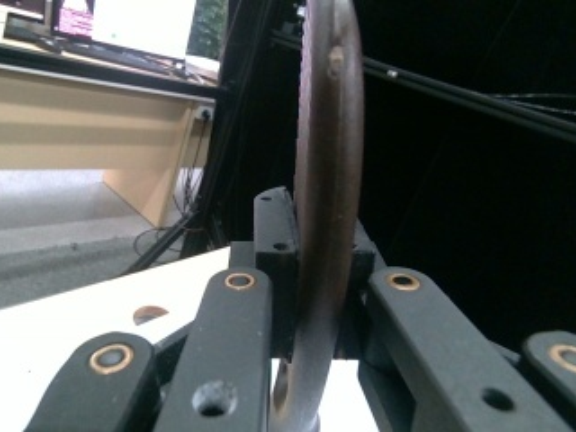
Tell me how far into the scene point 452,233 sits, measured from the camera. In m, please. 1.140 metres
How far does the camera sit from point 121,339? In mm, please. 61 millimetres
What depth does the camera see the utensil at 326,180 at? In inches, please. 2.8 inches
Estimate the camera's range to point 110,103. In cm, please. 145.4 centimetres
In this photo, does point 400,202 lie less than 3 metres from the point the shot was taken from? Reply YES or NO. YES
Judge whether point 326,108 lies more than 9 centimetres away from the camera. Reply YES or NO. NO
